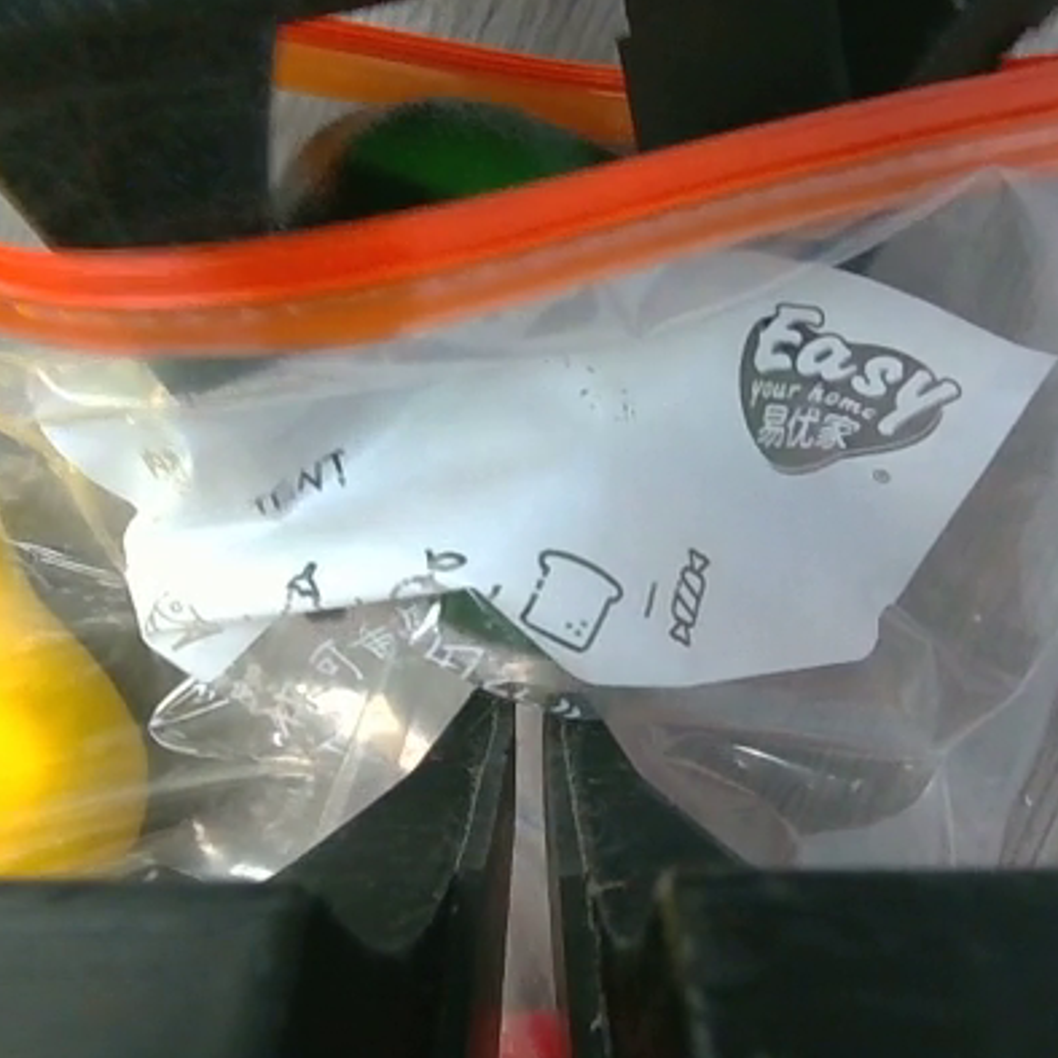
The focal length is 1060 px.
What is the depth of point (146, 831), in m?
0.170
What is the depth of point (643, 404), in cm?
11.6
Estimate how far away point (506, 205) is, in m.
0.098
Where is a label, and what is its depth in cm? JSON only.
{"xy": [702, 500], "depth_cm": 12.1}
